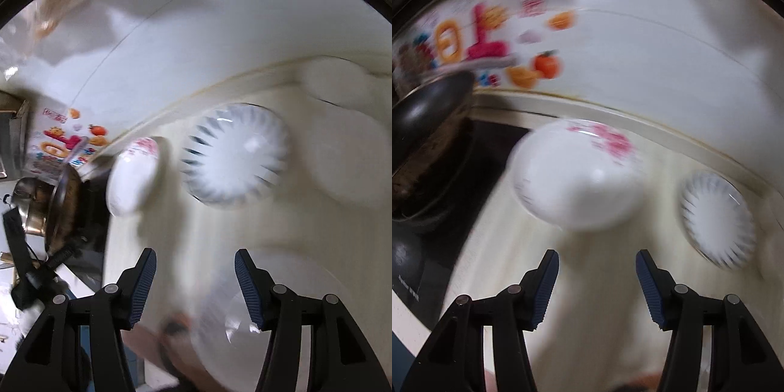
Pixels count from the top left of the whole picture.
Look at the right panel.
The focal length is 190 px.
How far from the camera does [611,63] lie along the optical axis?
25.0 cm

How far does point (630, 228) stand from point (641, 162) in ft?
0.43

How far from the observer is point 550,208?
0.27 m

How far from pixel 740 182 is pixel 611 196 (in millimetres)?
336

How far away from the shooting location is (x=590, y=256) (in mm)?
243

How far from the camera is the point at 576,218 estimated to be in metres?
0.27

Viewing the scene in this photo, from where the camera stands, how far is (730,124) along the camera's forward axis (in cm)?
25.4

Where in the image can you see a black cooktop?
[453,217]

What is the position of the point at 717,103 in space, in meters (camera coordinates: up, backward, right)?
(0.166, -0.235, 0.222)

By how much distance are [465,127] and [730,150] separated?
489 mm

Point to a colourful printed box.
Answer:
(475,39)

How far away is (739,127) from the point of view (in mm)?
248

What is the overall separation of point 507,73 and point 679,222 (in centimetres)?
45.0

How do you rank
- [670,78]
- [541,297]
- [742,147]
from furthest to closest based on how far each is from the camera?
[742,147] > [670,78] > [541,297]

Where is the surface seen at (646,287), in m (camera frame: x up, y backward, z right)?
(-0.049, -0.088, 0.031)

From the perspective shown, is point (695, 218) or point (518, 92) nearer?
point (695, 218)

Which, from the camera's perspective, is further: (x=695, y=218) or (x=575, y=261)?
(x=695, y=218)

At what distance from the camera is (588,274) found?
0.23m

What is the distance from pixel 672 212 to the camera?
0.942 feet
